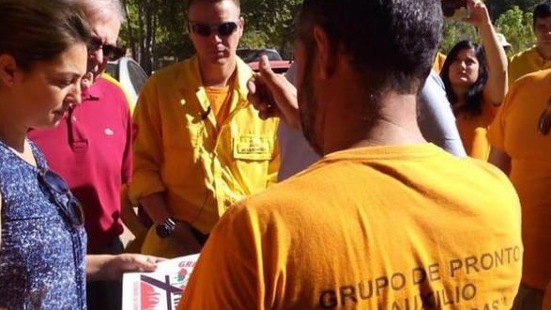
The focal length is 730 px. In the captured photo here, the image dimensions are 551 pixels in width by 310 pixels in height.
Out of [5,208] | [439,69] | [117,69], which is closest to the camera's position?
[5,208]

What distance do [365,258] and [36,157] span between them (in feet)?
4.01

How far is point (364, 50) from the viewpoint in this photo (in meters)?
1.26

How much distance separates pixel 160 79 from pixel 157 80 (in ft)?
0.05

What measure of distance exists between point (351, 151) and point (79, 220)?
1.09 m

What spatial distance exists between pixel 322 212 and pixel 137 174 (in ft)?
8.04

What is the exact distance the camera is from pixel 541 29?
538cm

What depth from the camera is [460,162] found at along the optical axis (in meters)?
1.35

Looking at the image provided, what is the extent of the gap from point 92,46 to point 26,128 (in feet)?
1.77

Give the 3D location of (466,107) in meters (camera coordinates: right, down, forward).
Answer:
(1.27, -0.31, 4.82)

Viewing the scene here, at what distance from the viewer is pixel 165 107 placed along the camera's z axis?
3.53 meters

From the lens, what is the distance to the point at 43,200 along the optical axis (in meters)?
1.92

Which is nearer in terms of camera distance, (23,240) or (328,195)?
(328,195)

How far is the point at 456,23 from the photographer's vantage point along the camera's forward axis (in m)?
21.2

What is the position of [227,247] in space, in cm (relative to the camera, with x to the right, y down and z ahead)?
(-7, 14, 111)

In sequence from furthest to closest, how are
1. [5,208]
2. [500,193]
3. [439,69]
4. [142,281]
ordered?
[439,69] > [142,281] > [5,208] > [500,193]

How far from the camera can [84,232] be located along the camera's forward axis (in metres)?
2.12

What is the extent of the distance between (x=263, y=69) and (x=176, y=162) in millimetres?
1258

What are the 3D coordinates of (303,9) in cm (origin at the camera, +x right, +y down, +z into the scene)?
(5, -27, 135)

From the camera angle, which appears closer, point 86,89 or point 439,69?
point 86,89

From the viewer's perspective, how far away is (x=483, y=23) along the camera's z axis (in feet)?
14.2

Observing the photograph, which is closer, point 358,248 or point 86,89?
point 358,248

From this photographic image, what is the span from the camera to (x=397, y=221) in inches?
47.0
